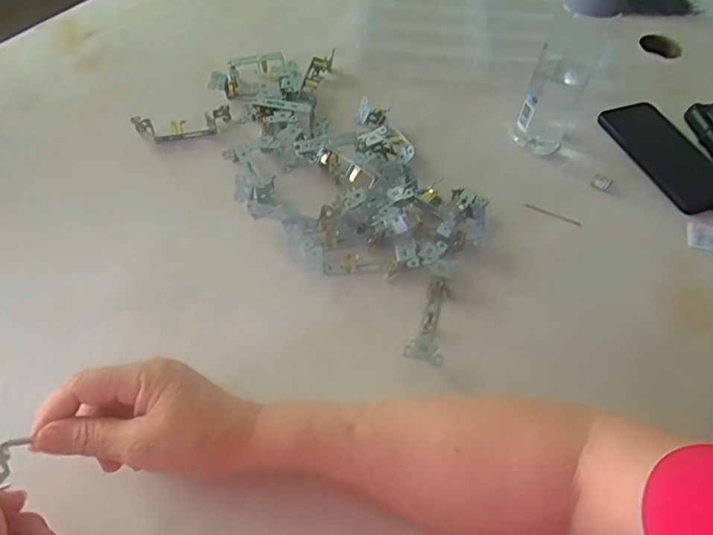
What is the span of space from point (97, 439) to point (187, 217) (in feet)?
0.829

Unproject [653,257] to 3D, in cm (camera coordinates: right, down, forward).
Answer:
(29.7, -1.0, 52.3)

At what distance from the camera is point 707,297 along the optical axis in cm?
50.6

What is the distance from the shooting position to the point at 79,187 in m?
0.533

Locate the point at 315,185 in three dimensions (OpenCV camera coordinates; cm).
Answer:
(-4.4, -8.8, 56.0)

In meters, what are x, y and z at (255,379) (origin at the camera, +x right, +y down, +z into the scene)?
(-0.084, 0.093, 0.431)

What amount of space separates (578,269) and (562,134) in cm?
18.6

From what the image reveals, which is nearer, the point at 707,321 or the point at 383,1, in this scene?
the point at 707,321

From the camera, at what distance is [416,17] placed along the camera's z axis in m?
0.748

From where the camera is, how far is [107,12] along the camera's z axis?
2.342 feet

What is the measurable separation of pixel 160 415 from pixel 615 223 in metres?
0.469

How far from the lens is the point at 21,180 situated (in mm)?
539

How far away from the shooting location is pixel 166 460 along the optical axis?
318mm

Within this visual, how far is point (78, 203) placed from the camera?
521 millimetres

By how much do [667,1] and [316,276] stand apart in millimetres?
735

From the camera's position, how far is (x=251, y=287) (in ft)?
1.569

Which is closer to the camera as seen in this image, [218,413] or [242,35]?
[218,413]

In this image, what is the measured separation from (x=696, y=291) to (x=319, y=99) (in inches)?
18.26

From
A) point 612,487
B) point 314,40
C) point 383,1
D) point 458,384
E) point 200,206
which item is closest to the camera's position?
point 612,487

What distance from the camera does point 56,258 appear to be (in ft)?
1.570

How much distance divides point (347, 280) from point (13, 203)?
1.126 feet

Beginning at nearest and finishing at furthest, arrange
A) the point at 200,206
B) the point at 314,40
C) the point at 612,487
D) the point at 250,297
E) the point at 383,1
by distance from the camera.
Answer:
the point at 612,487, the point at 250,297, the point at 200,206, the point at 314,40, the point at 383,1

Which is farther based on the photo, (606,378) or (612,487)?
(606,378)
